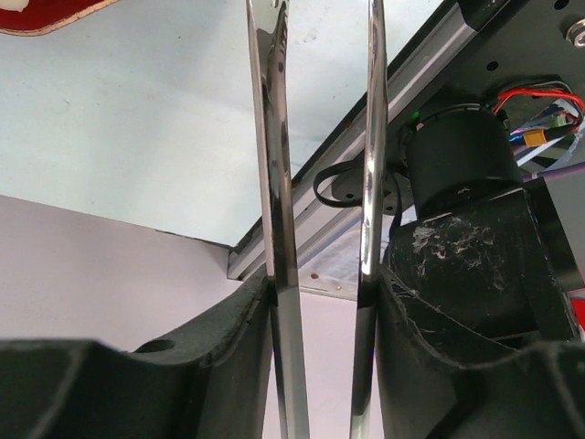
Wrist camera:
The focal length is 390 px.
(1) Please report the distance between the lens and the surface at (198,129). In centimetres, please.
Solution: ~26.7 cm
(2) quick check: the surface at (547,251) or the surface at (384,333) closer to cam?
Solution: the surface at (384,333)
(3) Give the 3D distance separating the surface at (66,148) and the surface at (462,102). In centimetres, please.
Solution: ~26.4 cm
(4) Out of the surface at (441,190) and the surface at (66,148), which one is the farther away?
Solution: the surface at (66,148)
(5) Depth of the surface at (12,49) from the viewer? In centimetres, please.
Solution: ~22.0 cm
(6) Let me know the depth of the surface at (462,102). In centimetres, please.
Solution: ~22.0 cm
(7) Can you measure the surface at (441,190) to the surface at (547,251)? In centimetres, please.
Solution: ~7.2 cm
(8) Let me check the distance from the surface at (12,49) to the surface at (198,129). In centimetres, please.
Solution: ~10.1 cm
